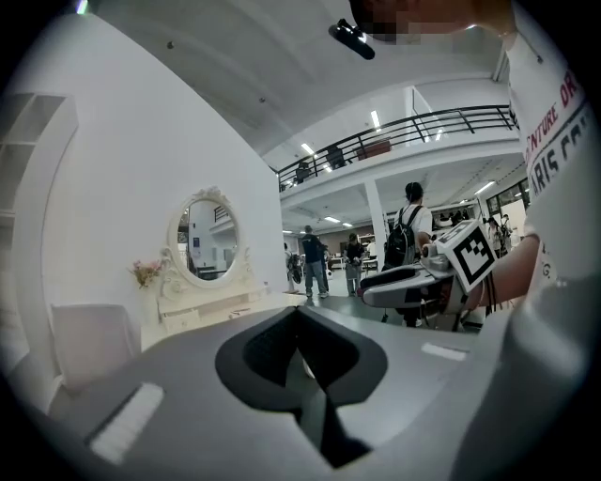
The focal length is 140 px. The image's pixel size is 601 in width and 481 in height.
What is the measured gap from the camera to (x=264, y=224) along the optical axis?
1348 millimetres

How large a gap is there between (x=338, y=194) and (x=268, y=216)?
2646 mm

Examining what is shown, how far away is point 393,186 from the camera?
3030 mm

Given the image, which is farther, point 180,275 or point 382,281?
point 180,275

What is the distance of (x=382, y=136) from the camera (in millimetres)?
2735

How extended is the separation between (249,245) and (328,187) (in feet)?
9.15

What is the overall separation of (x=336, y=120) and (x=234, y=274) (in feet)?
16.27

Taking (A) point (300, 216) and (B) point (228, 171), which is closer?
(B) point (228, 171)

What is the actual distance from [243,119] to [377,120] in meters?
4.19

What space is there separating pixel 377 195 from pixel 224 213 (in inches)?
107.55

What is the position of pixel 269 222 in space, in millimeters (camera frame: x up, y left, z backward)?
(171, 290, -1429)

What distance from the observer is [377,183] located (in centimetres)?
283.3

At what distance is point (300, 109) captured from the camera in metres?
3.30

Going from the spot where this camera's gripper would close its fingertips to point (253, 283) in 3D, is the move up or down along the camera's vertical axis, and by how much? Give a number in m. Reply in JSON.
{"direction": "down", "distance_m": 0.310}

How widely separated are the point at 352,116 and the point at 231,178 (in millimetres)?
4491

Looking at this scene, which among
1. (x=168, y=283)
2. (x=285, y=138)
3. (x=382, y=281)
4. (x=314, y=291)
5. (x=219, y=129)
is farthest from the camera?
(x=285, y=138)

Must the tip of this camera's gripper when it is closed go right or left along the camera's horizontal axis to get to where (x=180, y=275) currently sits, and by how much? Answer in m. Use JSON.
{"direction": "left", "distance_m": 0.702}

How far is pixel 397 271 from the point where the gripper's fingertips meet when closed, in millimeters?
188

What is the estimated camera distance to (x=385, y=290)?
6.14 inches

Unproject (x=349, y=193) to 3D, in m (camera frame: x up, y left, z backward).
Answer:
(1.178, -1.349, -3.506)

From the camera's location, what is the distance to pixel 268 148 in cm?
454.0

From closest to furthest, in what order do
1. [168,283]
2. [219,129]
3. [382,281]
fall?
[382,281] < [168,283] < [219,129]

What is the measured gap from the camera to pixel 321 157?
3.57 meters

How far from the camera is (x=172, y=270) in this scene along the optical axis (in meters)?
0.65

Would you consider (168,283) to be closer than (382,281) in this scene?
No

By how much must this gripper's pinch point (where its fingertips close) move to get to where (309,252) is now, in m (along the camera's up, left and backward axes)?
(-0.256, -0.249, -3.138)

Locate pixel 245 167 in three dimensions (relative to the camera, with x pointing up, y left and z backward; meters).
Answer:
(0.697, 0.515, -1.257)
